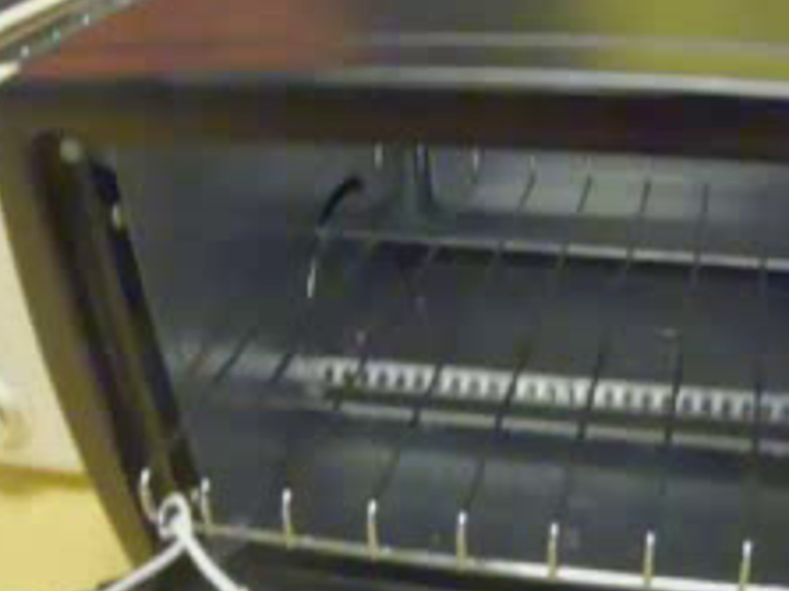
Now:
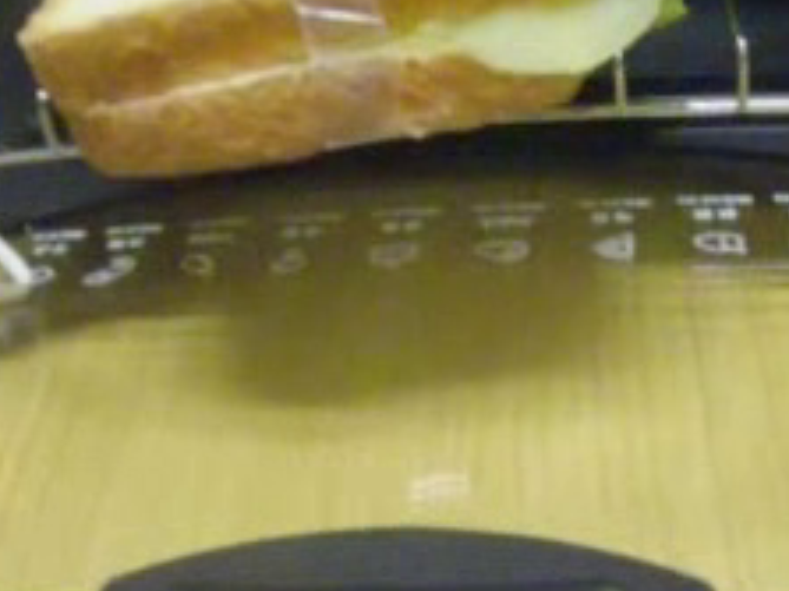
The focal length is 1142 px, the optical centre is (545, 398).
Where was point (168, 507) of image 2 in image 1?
out of view
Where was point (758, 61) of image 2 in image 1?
out of view
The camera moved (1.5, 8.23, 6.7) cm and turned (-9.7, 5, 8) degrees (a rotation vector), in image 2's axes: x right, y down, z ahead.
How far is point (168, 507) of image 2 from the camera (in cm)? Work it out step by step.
Match in image 1: out of view, so can't triangulate
Depth ~ 20.3 cm
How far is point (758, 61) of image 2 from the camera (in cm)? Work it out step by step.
Match in image 1: out of view, so can't triangulate
Depth ~ 25.7 cm
